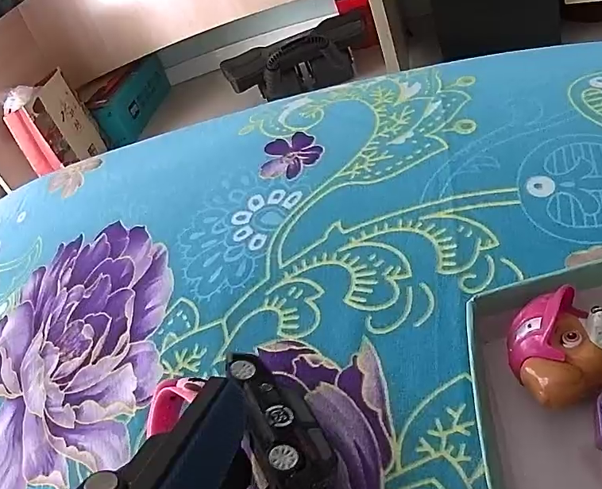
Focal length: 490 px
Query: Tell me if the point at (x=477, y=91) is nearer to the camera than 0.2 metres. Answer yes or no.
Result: no
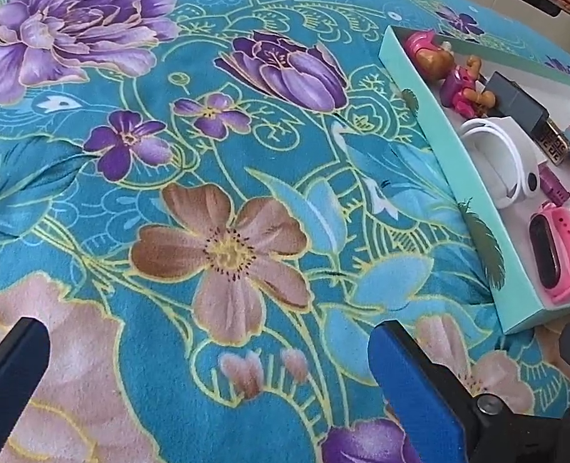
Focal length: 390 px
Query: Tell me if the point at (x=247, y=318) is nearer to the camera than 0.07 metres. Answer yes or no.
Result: no
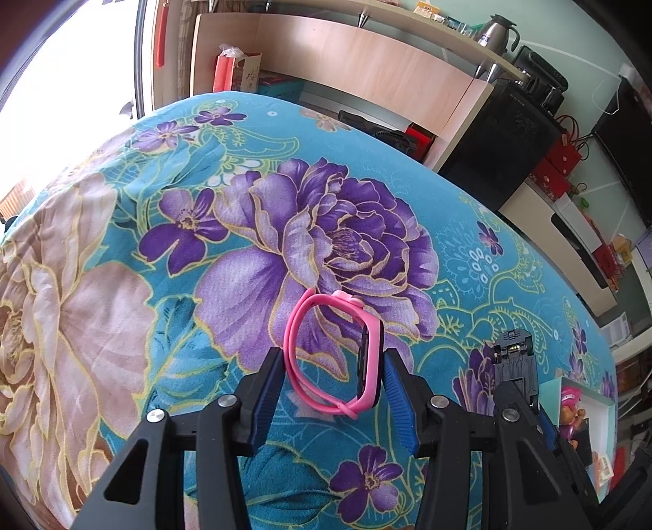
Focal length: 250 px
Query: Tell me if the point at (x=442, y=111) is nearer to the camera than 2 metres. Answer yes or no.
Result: yes
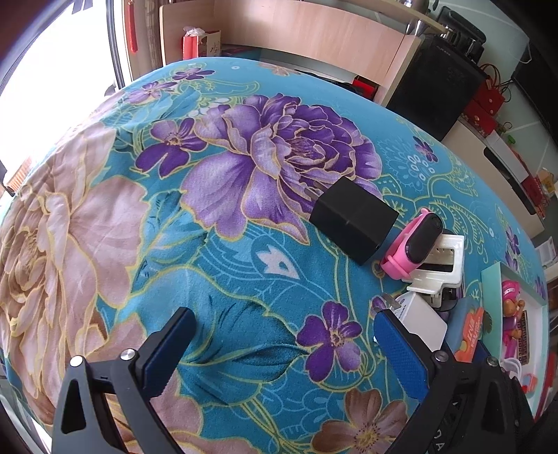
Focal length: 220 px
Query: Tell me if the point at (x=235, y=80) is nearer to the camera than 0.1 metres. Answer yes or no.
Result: no
